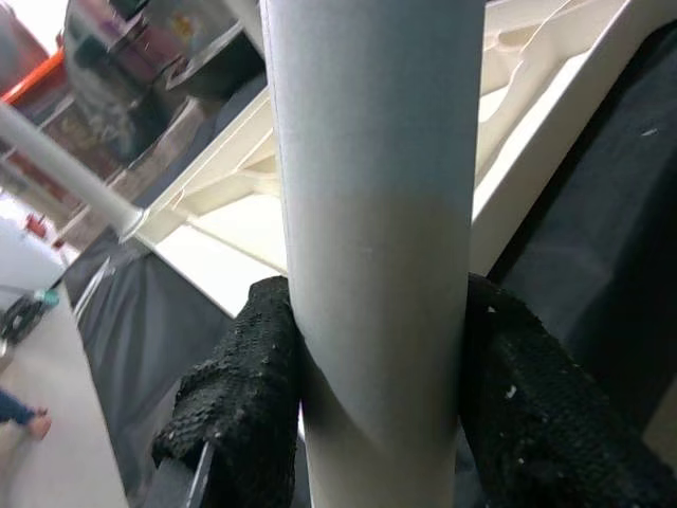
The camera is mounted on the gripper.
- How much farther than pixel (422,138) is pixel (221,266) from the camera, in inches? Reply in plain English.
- Close to 10.7 in.
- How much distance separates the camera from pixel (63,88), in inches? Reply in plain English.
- 37.0 in from the camera.
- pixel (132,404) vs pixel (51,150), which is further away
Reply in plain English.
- The more distant is pixel (51,150).
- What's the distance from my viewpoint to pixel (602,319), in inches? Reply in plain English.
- Depth: 5.9 in.
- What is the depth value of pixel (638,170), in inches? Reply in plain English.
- Its depth is about 7.1 in.
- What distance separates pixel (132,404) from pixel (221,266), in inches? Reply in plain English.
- Somewhere around 4.7 in.
